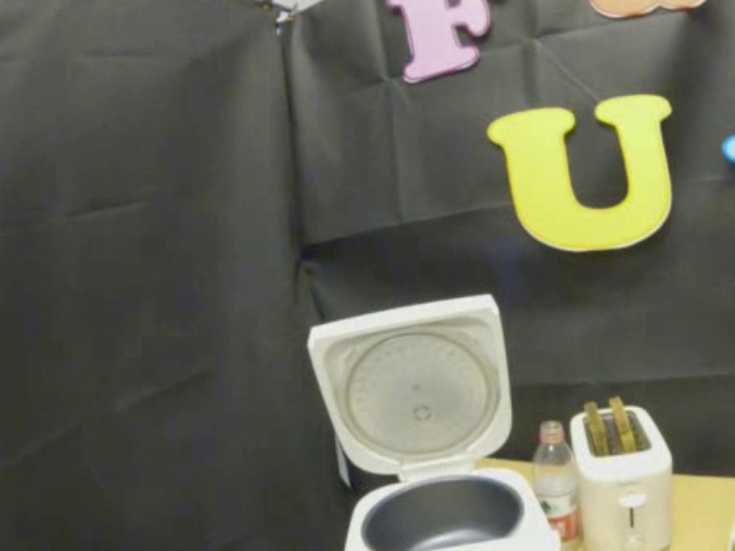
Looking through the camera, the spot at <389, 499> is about 64 cm away.
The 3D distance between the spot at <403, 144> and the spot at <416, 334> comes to 64 cm.
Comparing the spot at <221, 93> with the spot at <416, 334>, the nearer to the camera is the spot at <416, 334>.
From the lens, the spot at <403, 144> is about 112 cm away.
